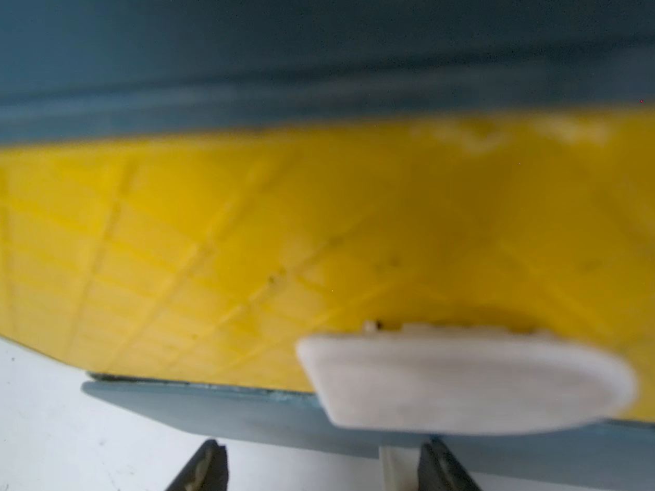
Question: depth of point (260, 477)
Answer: 14.0 cm.

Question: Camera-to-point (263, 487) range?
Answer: 13.8 cm.

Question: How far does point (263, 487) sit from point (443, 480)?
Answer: 8.8 cm.

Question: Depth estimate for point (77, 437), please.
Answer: 15.6 cm.

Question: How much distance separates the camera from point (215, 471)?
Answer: 9.0 cm.

